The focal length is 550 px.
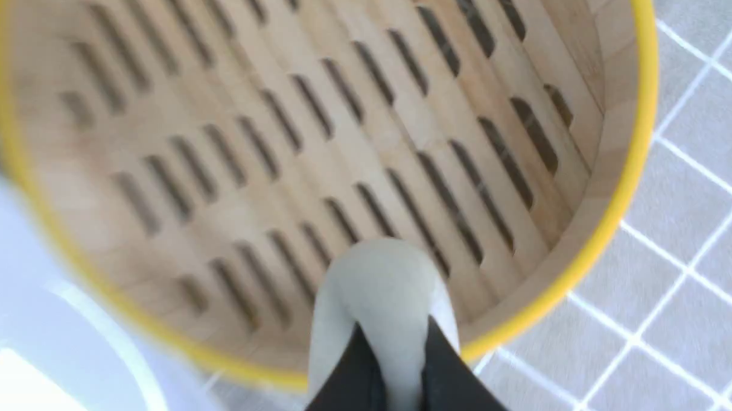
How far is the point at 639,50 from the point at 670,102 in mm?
78

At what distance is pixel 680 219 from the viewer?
0.247 m

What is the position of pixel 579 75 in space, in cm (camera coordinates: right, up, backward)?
(8.2, 5.0, -21.2)

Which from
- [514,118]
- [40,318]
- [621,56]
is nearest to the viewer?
[621,56]

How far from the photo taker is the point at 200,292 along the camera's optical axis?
22.6 cm

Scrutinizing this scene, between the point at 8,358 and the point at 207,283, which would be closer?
the point at 207,283

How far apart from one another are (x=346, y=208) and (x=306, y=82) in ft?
0.176

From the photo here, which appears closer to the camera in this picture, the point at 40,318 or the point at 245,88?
the point at 245,88

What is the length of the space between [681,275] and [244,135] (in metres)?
0.203

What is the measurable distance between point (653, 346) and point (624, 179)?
0.106m

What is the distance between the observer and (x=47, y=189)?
0.200 metres

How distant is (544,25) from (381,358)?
170 millimetres

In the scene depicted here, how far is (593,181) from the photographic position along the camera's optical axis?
0.687ft

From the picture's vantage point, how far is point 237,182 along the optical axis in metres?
0.225

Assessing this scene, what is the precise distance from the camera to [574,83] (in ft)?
0.700

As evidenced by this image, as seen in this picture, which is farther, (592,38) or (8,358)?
(8,358)

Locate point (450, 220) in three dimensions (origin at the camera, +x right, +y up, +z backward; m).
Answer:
(0.034, -0.006, -0.222)

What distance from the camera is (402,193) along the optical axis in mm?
223

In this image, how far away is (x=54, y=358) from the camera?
259 millimetres

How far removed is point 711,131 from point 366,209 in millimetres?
160

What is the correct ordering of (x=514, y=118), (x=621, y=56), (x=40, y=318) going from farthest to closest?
1. (x=40, y=318)
2. (x=514, y=118)
3. (x=621, y=56)

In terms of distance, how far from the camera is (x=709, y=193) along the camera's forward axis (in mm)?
246

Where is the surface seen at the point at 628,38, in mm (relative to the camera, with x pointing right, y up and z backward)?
(89, 57, -186)
